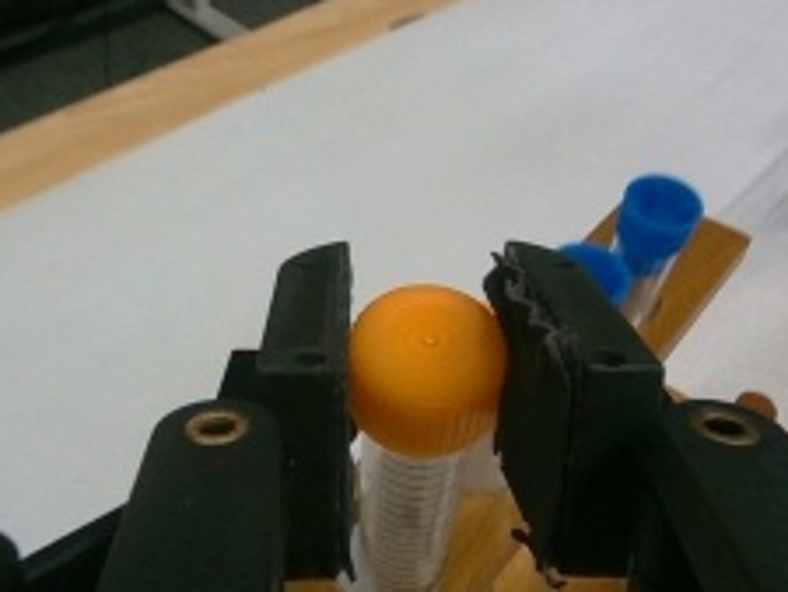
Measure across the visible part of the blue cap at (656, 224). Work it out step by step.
True size ≈ 1.5 cm
Endpoints: (626, 194), (678, 246)
Apparent size = sqrt((678 - 626)^2 + (246 - 194)^2) = 74 px
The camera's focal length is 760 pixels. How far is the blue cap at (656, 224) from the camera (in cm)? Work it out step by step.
Depth = focal length * true size / apparent size = 760 * 1.5 / 74 = 15.4 cm
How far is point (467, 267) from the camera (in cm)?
32.5
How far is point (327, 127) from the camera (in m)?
0.404
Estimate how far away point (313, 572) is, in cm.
7.9
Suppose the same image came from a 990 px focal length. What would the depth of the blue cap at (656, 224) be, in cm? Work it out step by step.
Depth = focal length * true size / apparent size = 990 * 1.5 / 74 = 20.1 cm
